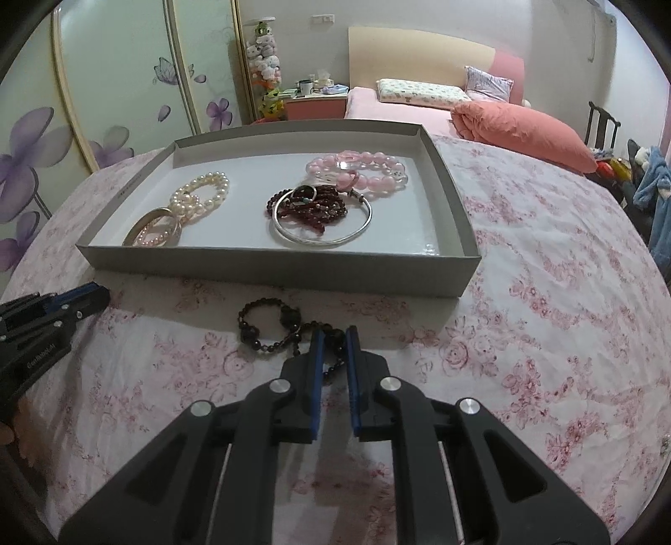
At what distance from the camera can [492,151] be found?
0.929 ft

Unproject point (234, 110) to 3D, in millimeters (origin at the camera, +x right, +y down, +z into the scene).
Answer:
(-794, -1304, 1640)

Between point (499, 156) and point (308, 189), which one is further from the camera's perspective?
point (499, 156)

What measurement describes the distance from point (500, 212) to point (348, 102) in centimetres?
171.5

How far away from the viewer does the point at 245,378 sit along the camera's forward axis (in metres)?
0.118

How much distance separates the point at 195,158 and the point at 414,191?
0.917ft

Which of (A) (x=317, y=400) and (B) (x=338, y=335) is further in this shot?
(B) (x=338, y=335)

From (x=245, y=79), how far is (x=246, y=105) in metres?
0.251

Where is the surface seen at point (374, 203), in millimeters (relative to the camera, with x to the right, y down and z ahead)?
(32, -56, 199)

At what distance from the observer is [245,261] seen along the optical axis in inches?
5.25

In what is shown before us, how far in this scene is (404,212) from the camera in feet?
0.630

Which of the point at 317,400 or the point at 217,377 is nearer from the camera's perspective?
the point at 317,400

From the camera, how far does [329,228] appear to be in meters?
0.182

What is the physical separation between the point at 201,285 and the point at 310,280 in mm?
78

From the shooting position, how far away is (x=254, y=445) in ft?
0.169

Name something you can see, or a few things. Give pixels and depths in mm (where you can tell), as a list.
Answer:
- thin silver bangle [322,227]
- black bead bracelet [268,325]
- tray [272,268]: 137 mm

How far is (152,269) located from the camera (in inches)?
6.09

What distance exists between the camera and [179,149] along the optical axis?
282 mm
